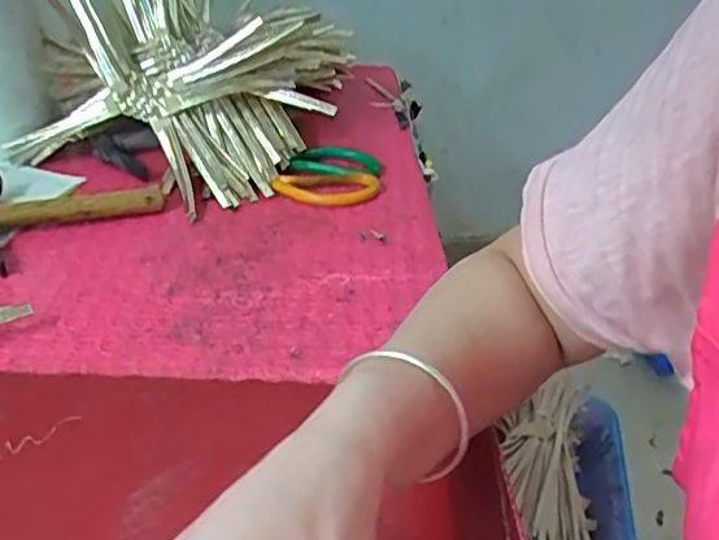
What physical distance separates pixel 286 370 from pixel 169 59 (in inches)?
14.09

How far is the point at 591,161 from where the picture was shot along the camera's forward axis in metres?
0.32

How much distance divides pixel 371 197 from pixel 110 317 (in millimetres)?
258

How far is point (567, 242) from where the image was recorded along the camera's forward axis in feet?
1.08

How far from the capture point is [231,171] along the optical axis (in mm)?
656

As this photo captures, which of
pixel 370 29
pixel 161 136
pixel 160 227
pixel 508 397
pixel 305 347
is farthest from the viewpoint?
pixel 370 29

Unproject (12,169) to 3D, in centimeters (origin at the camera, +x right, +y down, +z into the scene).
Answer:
(-32.5, -9.4, 69.1)

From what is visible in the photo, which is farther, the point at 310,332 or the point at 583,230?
the point at 310,332

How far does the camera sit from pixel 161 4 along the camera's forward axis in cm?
65.8

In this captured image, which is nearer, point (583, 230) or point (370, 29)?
point (583, 230)

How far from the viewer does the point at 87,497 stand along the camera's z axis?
0.36 m

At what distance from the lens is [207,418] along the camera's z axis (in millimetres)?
408

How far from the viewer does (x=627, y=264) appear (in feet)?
1.00

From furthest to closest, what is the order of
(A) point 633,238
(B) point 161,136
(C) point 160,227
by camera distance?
(B) point 161,136, (C) point 160,227, (A) point 633,238

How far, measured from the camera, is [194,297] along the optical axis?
53.0 centimetres

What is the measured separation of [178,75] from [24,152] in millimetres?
165

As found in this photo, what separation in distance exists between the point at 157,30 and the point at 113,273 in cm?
24.0

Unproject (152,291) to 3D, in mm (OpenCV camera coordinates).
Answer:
(-152, 16, 542)

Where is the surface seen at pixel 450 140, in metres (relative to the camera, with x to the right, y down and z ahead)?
(0.201, -0.284, 1.620)

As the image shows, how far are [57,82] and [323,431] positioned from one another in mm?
616

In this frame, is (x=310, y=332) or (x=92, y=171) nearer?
(x=310, y=332)

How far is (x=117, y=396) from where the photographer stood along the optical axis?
41.9cm

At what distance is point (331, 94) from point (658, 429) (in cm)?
103.6
